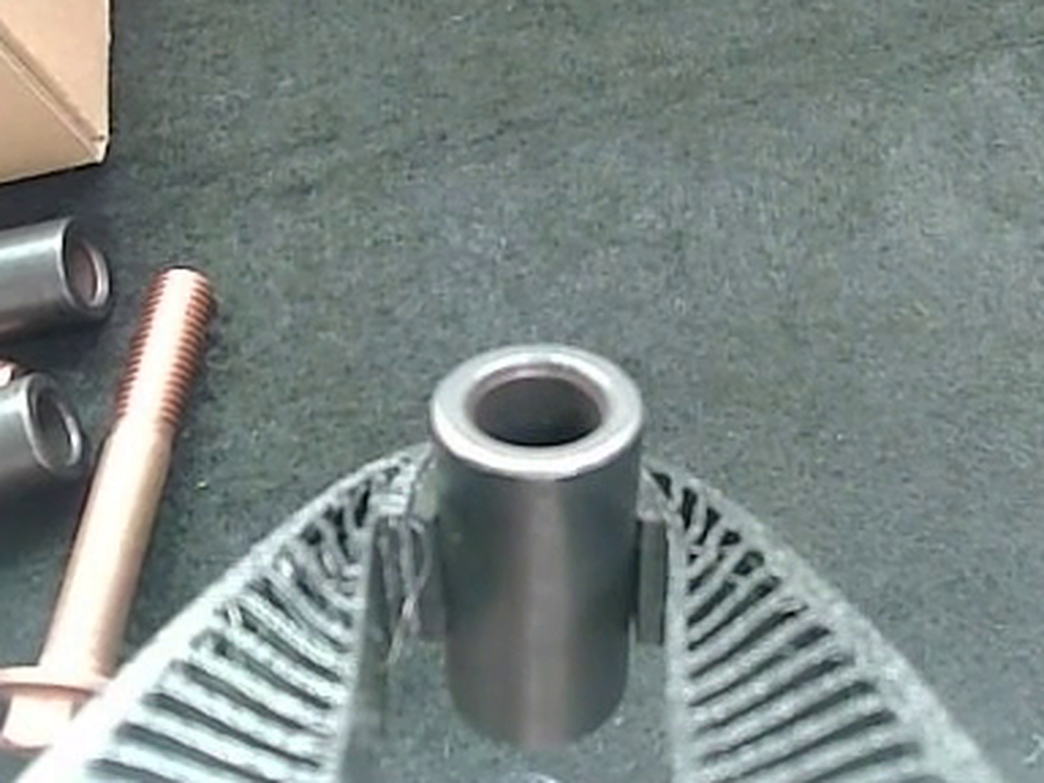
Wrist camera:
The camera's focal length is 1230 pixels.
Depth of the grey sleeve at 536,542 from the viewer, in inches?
4.3 inches.
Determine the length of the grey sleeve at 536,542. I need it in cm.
4.1 centimetres.
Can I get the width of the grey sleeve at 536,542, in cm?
1.9 centimetres.
